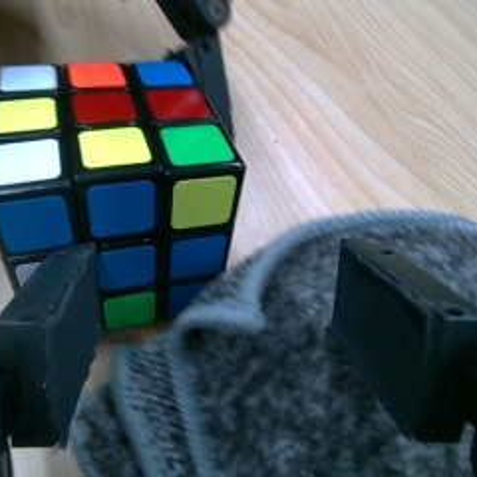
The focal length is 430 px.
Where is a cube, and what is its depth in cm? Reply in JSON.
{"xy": [118, 169], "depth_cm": 8.0}
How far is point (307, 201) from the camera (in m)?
0.18
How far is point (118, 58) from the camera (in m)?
0.21
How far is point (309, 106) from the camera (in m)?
0.21
